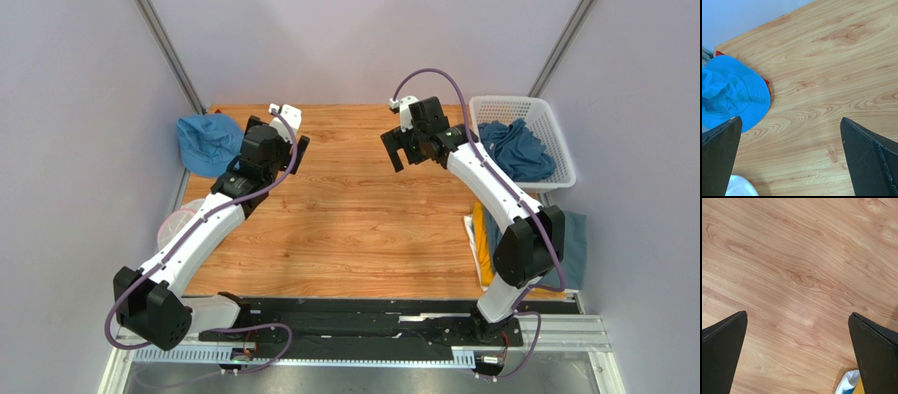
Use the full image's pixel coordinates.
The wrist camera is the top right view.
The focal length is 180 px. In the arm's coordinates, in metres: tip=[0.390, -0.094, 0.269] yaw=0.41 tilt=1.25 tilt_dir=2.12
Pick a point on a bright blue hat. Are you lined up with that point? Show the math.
Bright blue hat: pixel (721, 91)
Going straight down, the gripper lands at: (838, 147)
Offset right in the image ≈ -0.243 m
Offset up in the image ≈ 0.125 m
Image right, in the arm's axes = (cos(yaw), sin(yaw)) = (cos(0.41), sin(0.41)) = (0.917, 0.399)
Image up, in the arm's axes = (-sin(yaw), cos(yaw)) = (-0.399, 0.917)
Move = offset right * image right + offset up * image up = -0.243 * (0.917, 0.399) + 0.125 * (-0.399, 0.917) = (-0.273, 0.018) m
New position = tip + move = (0.390, -0.094) + (-0.273, 0.018) = (0.117, -0.076) m
Distance to move = sqrt((-0.273)^2 + 0.018^2) = 0.274 m
Lined up (within 0.02 m)? 0.274 >= 0.02, so no
